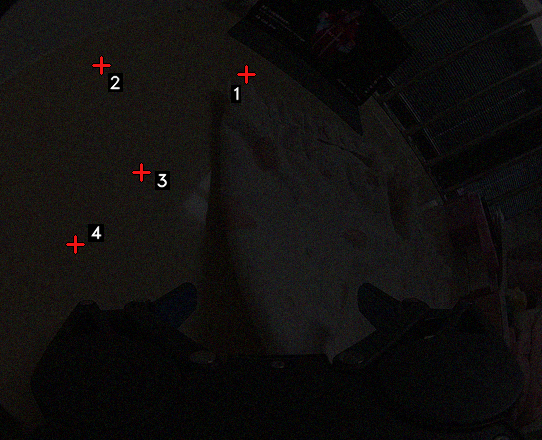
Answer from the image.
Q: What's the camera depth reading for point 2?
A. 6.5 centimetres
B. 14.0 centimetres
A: B.
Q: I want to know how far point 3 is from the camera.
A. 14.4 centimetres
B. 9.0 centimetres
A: A.
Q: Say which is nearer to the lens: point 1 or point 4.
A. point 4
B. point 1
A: A.
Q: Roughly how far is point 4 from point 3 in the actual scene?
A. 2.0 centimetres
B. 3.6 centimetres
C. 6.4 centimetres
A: C.
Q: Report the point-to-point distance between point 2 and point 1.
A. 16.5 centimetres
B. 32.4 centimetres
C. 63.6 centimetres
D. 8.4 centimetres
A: A.
